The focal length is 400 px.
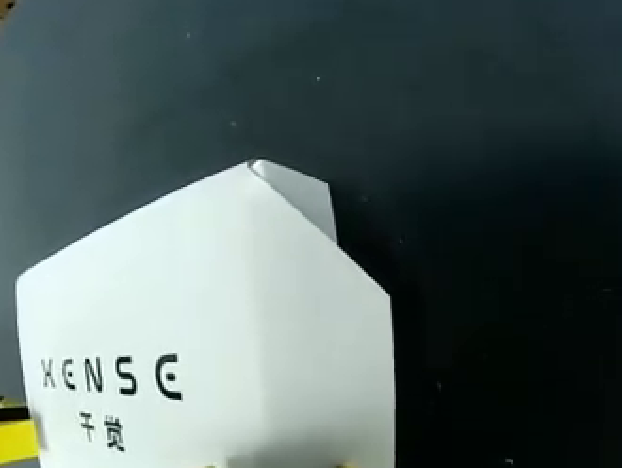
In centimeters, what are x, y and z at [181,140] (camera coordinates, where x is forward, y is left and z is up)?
(18.5, 6.1, 4.8)

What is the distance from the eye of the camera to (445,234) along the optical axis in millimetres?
124

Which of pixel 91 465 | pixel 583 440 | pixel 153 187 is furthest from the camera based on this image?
pixel 153 187

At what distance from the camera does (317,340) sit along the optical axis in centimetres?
10.2

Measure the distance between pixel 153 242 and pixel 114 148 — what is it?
12.2 cm

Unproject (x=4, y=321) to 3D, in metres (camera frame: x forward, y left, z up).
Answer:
(0.308, 0.309, -0.073)

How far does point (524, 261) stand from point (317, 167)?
8.0 centimetres

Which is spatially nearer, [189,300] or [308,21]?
[189,300]

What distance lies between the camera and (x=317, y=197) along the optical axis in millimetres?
135

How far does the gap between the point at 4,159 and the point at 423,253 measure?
427 mm

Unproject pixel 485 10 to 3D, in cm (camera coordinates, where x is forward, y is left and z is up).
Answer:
(12.0, -6.5, 8.5)

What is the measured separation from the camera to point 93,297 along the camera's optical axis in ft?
0.47

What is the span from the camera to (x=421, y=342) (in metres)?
0.12

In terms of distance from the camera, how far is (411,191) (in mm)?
130

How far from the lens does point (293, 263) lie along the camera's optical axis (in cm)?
10.8

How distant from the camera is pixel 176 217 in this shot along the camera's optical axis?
123 mm

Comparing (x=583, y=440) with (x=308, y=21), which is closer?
(x=583, y=440)

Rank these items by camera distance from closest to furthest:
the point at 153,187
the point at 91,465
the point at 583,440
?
the point at 583,440 < the point at 91,465 < the point at 153,187

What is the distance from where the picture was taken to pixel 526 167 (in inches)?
4.42

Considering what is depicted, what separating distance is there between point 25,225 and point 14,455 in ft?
0.69

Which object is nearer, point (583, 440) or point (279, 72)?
point (583, 440)

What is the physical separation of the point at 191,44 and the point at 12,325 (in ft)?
1.01

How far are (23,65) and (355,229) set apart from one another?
0.44 m
